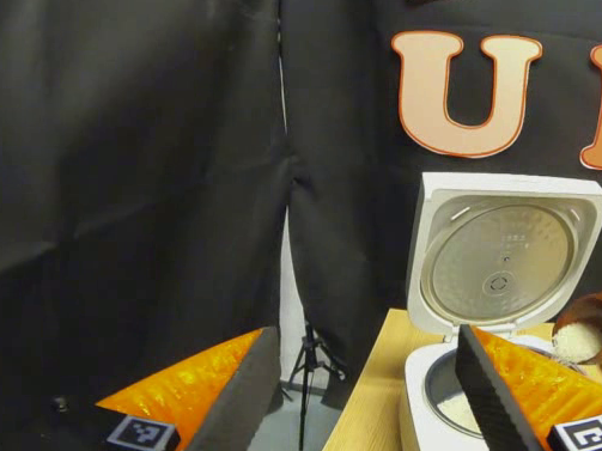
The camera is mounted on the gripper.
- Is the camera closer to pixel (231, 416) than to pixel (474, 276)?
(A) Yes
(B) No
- (A) Yes
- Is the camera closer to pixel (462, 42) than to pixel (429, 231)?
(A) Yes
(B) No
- (B) No
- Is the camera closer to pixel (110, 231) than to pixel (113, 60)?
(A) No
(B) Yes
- (A) No
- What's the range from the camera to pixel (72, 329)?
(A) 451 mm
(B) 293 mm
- (A) 451 mm
